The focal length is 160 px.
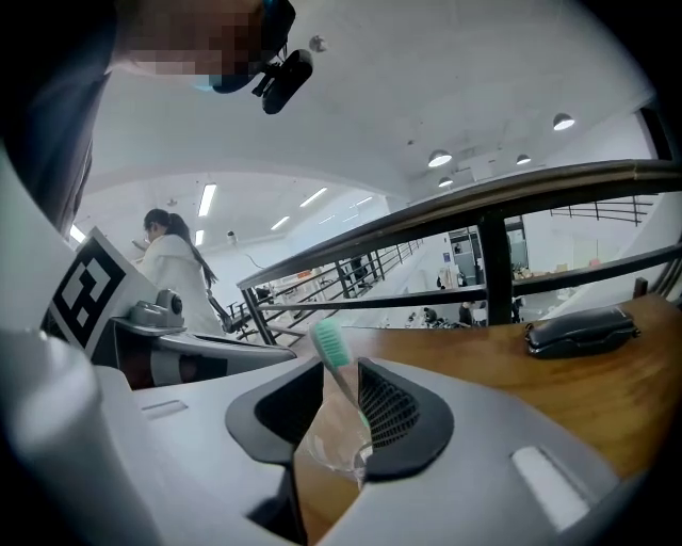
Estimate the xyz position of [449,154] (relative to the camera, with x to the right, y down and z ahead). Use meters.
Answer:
(2.042, -2.278, 2.270)

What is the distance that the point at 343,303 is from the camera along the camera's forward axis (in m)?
0.577

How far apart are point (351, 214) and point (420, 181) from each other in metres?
3.020

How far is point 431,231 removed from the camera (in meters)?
0.327

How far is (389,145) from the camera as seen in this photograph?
336.9cm

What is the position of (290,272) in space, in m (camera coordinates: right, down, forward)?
(-0.220, -0.013, 0.696)

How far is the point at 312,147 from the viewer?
6.296 ft

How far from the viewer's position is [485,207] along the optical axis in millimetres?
243

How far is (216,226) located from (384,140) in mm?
5475

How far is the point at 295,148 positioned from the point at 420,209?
2144mm

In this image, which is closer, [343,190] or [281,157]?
[281,157]

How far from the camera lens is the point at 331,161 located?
223.3 cm

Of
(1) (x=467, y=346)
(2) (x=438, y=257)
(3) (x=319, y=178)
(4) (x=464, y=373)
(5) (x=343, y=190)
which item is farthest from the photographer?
(2) (x=438, y=257)

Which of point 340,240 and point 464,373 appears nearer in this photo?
point 464,373

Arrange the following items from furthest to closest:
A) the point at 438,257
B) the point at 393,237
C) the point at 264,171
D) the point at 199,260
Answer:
the point at 438,257 > the point at 264,171 > the point at 199,260 > the point at 393,237

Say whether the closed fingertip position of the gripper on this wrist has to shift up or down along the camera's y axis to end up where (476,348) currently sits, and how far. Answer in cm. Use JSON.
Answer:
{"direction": "down", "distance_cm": 7.7}

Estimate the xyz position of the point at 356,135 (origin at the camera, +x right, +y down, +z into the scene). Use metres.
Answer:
(0.341, -2.947, 2.787)

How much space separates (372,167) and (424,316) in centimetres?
468.1

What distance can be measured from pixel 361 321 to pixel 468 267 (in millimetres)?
6151

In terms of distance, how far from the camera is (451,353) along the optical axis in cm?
24.5

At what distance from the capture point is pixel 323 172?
208.6 centimetres

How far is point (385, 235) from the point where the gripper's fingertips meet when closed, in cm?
34.0

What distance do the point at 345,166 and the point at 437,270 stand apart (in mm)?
5666

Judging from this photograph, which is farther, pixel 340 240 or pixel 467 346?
pixel 340 240

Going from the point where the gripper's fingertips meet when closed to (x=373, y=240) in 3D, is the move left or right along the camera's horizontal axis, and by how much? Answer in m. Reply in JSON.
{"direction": "right", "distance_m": 0.093}

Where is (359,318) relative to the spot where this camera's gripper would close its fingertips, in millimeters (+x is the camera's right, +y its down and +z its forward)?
(241, 466, 1804)

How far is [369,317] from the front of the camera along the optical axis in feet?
6.500
